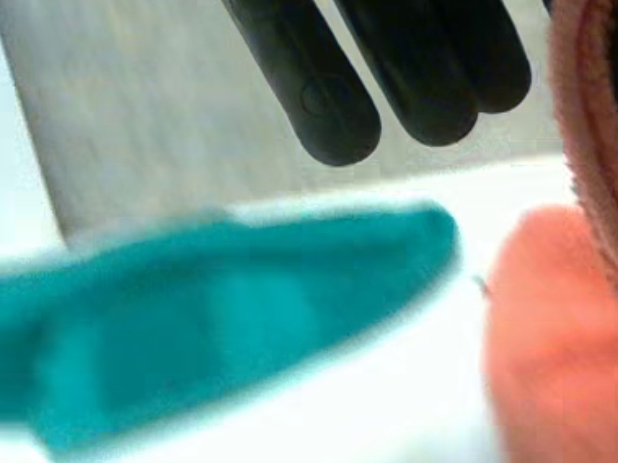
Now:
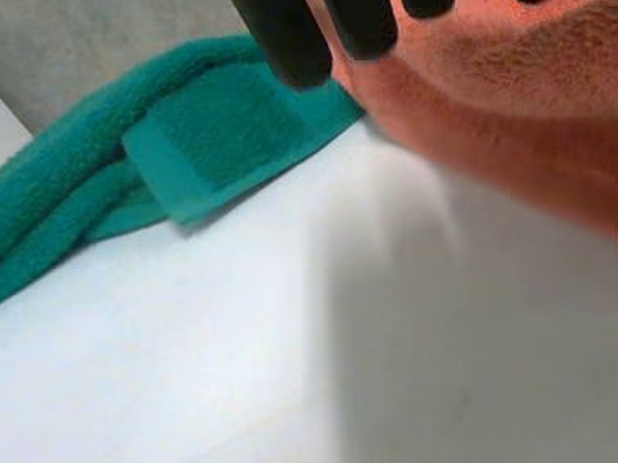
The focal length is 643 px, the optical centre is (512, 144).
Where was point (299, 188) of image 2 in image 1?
[169, 456]
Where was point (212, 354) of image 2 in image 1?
out of view
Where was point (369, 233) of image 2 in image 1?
out of view
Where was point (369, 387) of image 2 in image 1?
out of view
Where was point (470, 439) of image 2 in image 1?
out of view
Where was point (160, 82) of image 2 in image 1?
[115, 274]
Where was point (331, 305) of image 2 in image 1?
out of view
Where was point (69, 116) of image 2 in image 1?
[22, 277]
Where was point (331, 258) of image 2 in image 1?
out of view
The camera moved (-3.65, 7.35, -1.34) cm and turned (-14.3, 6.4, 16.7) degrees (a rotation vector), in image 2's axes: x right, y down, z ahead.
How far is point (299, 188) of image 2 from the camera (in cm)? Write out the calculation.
Same point in image 1: (169, 456)
Lens distortion: small
With the camera's turn undone = (169, 456) rotated by (14.3, -6.4, -16.7) degrees = (193, 378)
Shift in y = 378 − 188 = 190 px
Pixels from centre = 378 − 144 = 234 px
Depth = (focal length × move down − pixels from centre × move ahead) / shift = (643 × 7.35 − 234 × (-1.34)) / 190 = (4726.05 − (-313.56)) / 190 = 5039.61 / 190 = 26.5 cm
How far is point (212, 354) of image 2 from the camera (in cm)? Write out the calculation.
Same point in image 1: out of view, so can't triangulate
Estimated depth ≈ 18.3 cm
